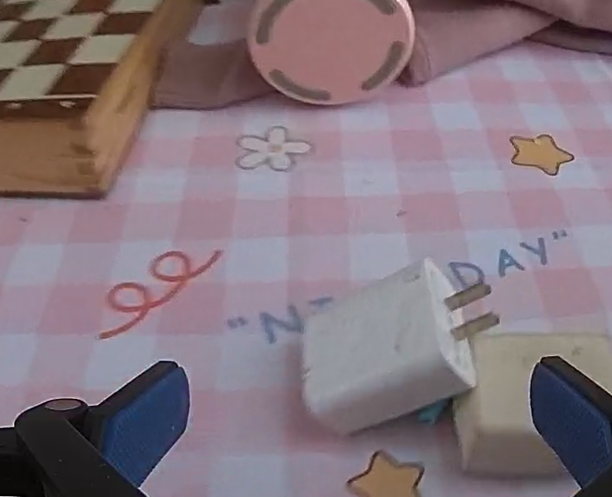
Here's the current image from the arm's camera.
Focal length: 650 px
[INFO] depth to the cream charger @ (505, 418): 192 millimetres
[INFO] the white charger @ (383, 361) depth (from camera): 197 millimetres
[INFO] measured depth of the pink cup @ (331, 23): 314 millimetres
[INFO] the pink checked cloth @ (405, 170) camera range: 319 millimetres
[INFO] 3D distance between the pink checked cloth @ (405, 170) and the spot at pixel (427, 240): 49 millimetres
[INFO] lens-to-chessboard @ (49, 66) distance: 315 millimetres
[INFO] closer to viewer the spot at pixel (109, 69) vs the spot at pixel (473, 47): The spot at pixel (109, 69)
